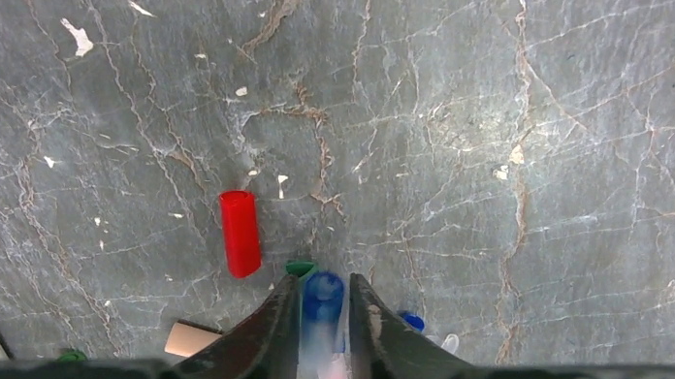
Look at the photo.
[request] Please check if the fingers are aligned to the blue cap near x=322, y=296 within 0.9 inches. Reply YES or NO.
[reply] YES
